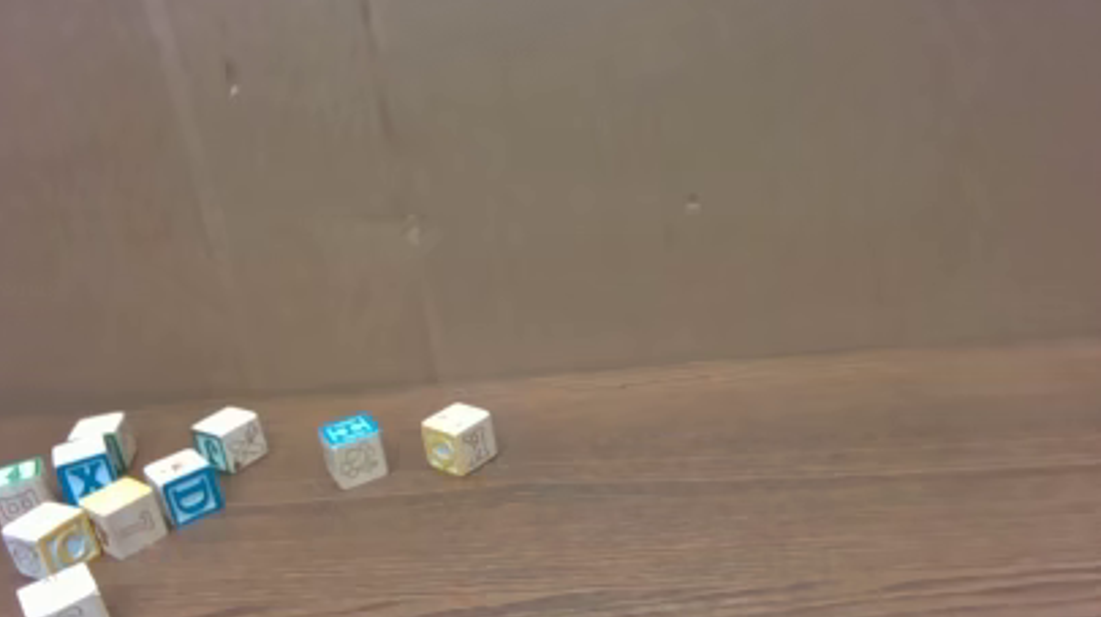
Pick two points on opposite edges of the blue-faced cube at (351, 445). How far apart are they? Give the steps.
Physical span ≈ 4.0 cm
Opposite edges: (345, 420), (362, 486)
Span in the image = √((362 − 345)² + (486 − 420)²) = 68 px
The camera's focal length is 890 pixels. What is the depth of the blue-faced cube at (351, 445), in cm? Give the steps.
Distance = focal length × physical span ÷ span in the image = 890 × 4.0 ÷ 68 = 52.4 cm
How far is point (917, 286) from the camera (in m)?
0.59
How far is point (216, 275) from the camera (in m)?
0.64
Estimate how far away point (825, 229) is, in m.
0.58
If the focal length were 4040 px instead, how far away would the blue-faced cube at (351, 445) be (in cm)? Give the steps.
Distance = focal length × physical span ÷ span in the image = 4040 × 4.0 ÷ 68 = 237.6 cm
